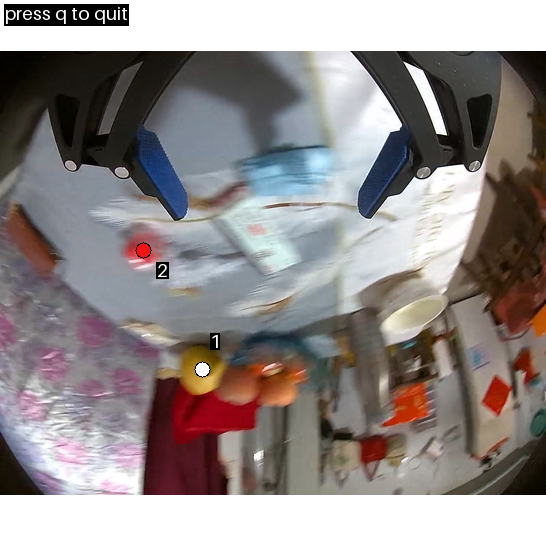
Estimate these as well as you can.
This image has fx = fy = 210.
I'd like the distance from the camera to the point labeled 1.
460 mm, roughly.

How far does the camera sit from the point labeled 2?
Maybe 198 mm.

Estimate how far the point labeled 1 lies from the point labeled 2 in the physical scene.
Estimated: 369 mm.

